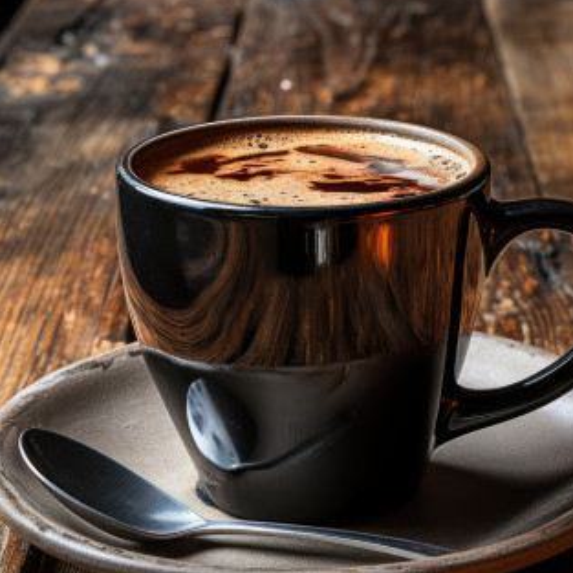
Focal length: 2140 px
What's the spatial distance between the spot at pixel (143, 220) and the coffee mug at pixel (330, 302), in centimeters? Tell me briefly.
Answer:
Around 4.8 cm.
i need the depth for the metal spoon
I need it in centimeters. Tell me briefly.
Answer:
It's about 46.6 cm away.
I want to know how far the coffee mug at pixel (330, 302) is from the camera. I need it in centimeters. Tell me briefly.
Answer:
46.2 cm.
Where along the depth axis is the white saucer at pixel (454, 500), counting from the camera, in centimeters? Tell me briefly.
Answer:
It's 48.4 cm away.
